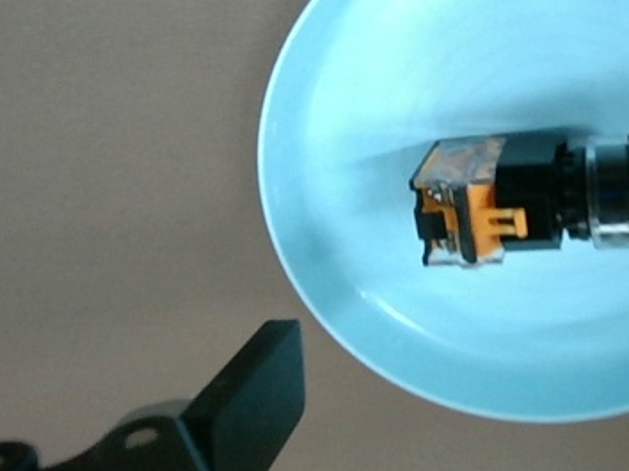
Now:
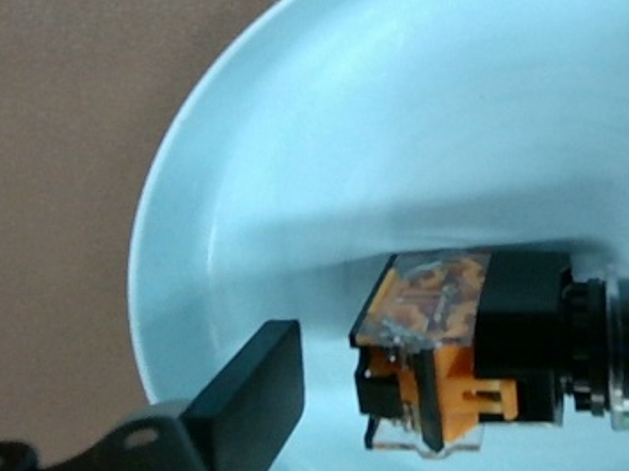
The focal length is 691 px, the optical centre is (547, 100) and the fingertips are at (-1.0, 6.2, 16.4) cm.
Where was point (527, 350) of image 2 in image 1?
[530, 188]
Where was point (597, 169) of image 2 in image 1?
[582, 72]
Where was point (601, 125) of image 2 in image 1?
[582, 39]
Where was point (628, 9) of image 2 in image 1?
out of view
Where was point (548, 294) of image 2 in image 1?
[545, 152]
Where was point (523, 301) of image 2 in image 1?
[527, 158]
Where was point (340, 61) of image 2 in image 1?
[393, 0]
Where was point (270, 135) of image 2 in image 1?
[347, 57]
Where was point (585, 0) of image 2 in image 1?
out of view
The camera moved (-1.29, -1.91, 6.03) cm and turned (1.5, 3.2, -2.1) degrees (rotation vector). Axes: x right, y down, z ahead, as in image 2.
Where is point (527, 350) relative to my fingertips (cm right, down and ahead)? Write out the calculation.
Same point in image 1: (530, 188)
Lens distortion: small
Corrected for the turn = (530, 188) rotated by (-1.5, -3.2, 2.1) degrees = (488, 205)
Shift in y = 205 - 350 = -145 px
Pixels from centre = 205 - 100 = 105 px
Depth = (focal length * move down - pixels from centre * move ahead) / shift = (691 * (-1.91) - 105 * 6.03) / (-145) = (-1319.81 - 633.15) / (-145) = -1952.96 / (-145) = 13.5 cm
Right of the camera = (x - centre x) * depth / focal length = (527 - 547) * 13.5 / 691 = -0.4 cm
Down from the camera = (y - centre y) * depth / focal length = (350 - 100) * 13.5 / 691 = 4.9 cm
From the fingertips = (right, down, depth) - fingertips = (-0.4, 4.9, 13.5) - (-1.0, 6.2, 16.4) = (0.6, -1.3, -2.9) cm
Between the fingers? maybe
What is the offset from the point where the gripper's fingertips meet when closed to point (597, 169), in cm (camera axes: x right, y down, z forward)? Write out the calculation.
Same point in image 1: (582, 72)
Lens distortion: small
Corrected for the turn = (582, 72) rotated by (-1.5, -3.2, 2.1) degrees = (544, 91)
Shift in y = 91 - 169 = -78 px
Pixels from centre = 91 - 100 = -9 px
Depth = (focal length * move down - pixels from centre * move ahead) / shift = (691 * (-1.91) - (-9) * 6.03) / (-78) = (-1319.81 - (-54.27)) / (-78) = -1265.54 / (-78) = 16.2 cm
Right of the camera = (x - centre x) * depth / focal length = (597 - 547) * 16.2 / 691 = 1.2 cm
Down from the camera = (y - centre y) * depth / focal length = (169 - 100) * 16.2 / 691 = 1.6 cm
From the fingertips = (right, down, depth) - fingertips = (1.2, 1.6, 16.2) - (-1.0, 6.2, 16.4) = (2.2, -4.6, -0.2) cm
Between the fingers? no
